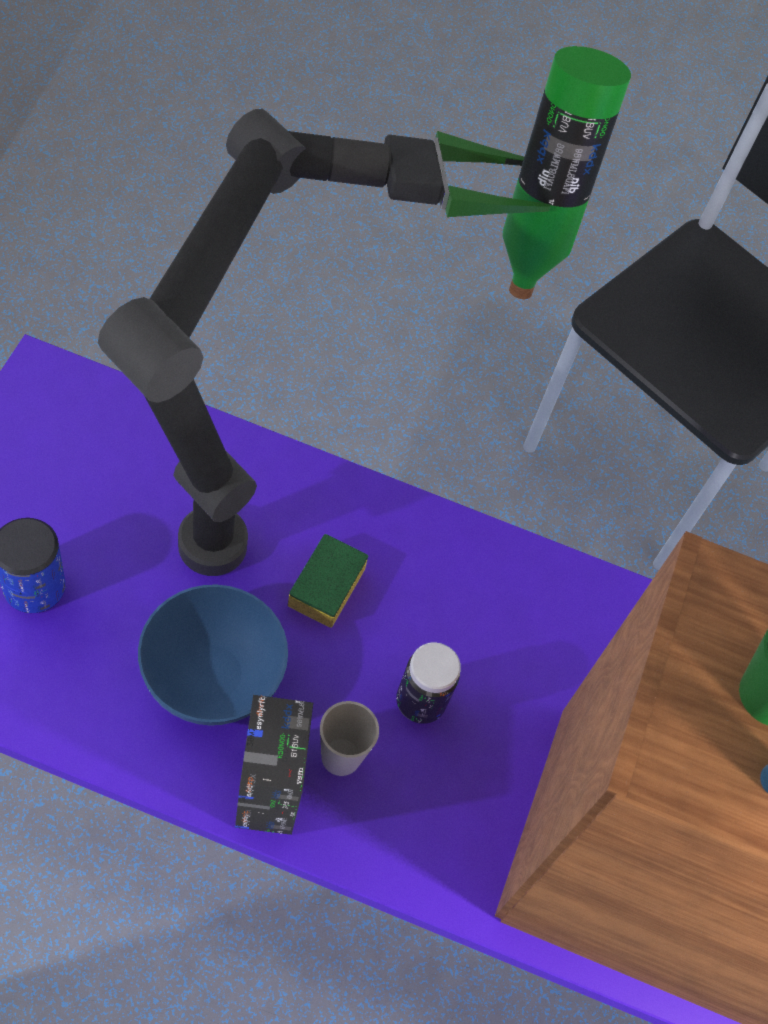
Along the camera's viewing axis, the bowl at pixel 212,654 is 159 centimetres out.
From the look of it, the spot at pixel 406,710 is 156 centimetres from the camera.
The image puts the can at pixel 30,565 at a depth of 150 centimetres.
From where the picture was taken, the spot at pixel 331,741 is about 155 centimetres away.
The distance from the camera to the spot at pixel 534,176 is 154 centimetres.
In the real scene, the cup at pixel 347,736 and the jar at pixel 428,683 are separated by 13 centimetres, point to point.
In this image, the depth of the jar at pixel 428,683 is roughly 149 centimetres.
